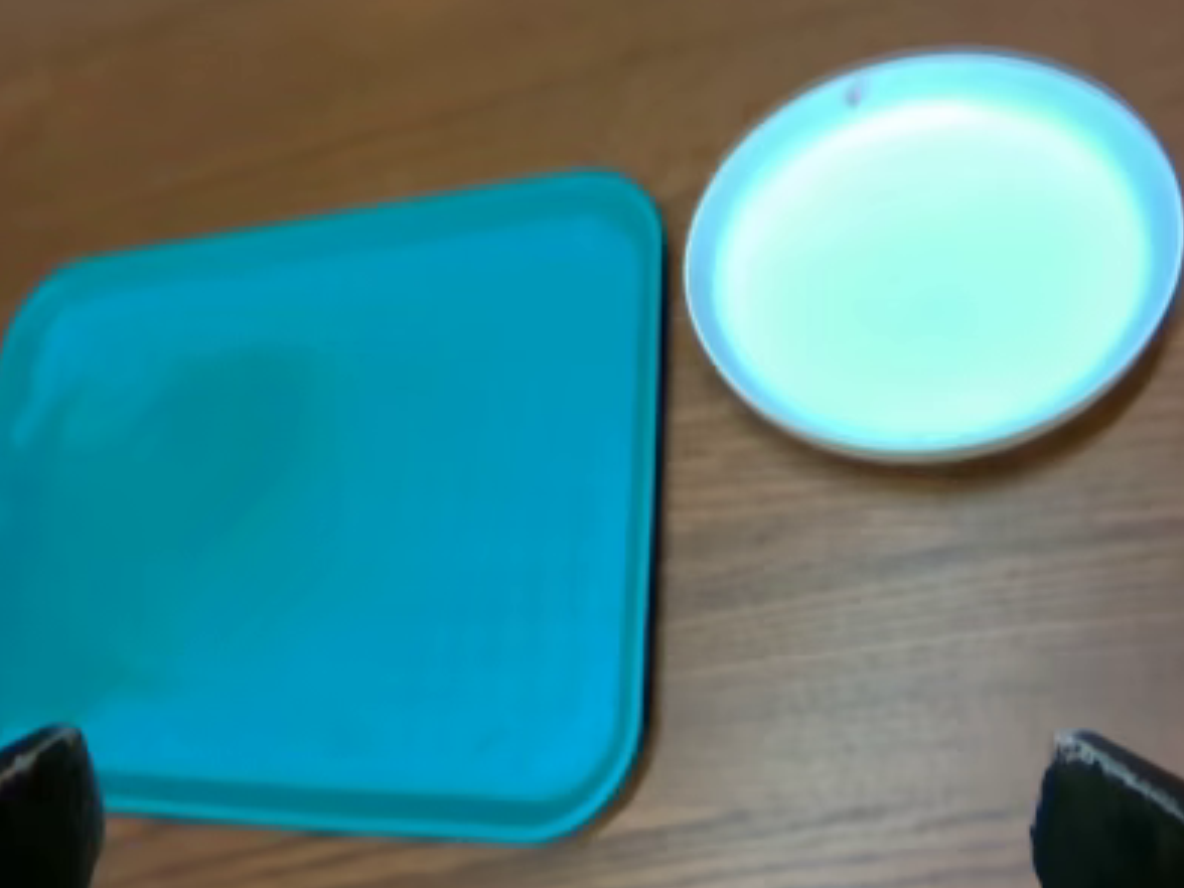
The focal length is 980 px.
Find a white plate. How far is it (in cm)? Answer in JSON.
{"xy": [937, 246], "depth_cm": 40.4}
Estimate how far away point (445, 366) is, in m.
0.474
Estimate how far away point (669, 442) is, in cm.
41.7
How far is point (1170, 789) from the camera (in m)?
0.077
